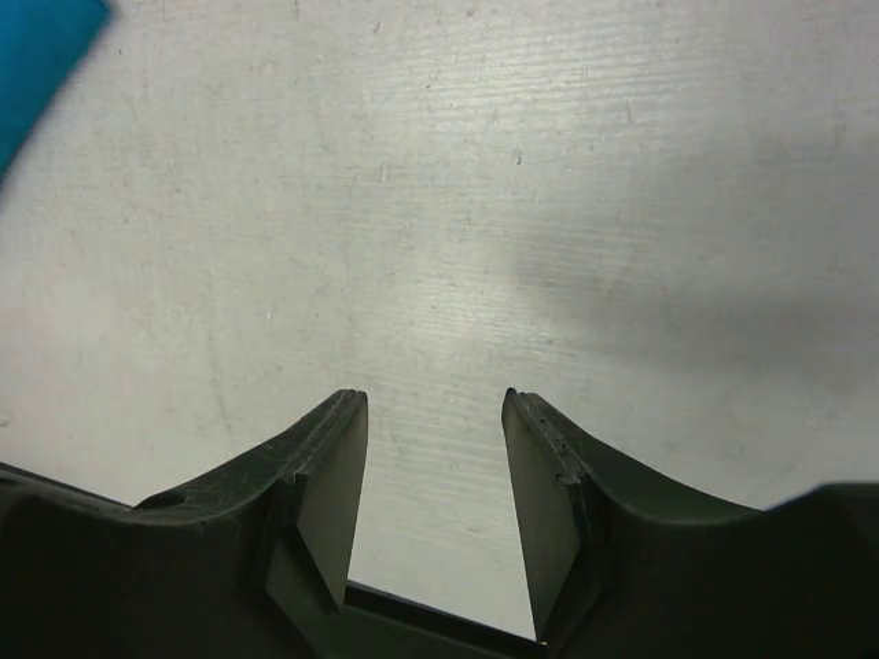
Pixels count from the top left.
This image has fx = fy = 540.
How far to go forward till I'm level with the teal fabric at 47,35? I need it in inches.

~7.1 inches

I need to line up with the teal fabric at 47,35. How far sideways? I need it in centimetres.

17.6 centimetres left

